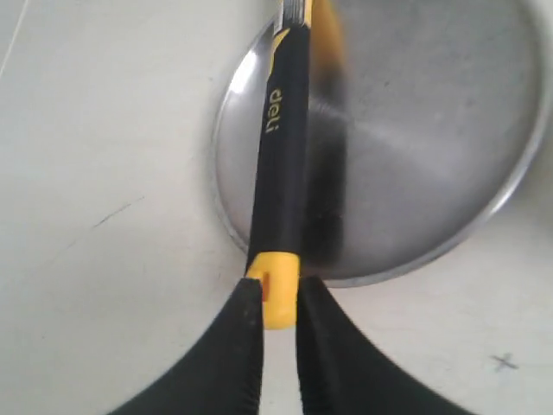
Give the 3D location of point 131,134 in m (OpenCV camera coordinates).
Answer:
(-0.133, -0.054, 0.397)

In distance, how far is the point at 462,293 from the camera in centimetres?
21.0

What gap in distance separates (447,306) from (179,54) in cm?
30.7

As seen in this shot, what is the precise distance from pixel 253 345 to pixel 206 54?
1.050 ft

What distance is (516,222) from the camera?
0.672 feet

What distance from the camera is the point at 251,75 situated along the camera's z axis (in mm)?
309

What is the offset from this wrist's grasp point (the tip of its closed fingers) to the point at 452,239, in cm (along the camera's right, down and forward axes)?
(8.1, -1.2, 8.1)

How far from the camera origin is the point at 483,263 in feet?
0.682

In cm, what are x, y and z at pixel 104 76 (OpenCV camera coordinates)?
(-18.1, -12.2, 45.3)

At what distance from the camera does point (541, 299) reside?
0.191 metres

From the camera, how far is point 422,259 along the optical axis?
0.206m

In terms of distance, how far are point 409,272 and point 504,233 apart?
0.049 m

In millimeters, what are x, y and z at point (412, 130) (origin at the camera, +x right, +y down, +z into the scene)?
(78, -35, 244)

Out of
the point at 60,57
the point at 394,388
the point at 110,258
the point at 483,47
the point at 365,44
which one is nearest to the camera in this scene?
the point at 394,388

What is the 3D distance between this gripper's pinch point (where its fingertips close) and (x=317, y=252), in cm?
12.9

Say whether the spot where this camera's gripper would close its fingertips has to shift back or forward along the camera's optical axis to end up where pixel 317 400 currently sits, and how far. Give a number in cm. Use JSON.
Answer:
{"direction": "back", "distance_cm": 4.0}

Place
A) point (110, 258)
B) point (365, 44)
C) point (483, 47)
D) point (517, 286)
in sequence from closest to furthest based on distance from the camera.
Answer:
point (517, 286) < point (483, 47) < point (365, 44) < point (110, 258)

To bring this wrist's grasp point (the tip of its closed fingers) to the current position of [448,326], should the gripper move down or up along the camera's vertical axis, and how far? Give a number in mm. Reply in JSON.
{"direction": "down", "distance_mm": 31}

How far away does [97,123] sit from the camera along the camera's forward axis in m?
0.435

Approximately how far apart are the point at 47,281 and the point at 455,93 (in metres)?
0.383

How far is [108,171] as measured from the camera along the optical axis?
40.1cm

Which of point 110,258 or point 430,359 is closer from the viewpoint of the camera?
point 430,359

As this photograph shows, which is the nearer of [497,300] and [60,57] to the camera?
[497,300]

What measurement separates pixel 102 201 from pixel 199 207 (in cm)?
12.3

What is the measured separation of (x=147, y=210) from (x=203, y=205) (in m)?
0.063

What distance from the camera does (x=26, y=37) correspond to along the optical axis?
0.604 metres

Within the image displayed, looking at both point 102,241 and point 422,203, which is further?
point 102,241
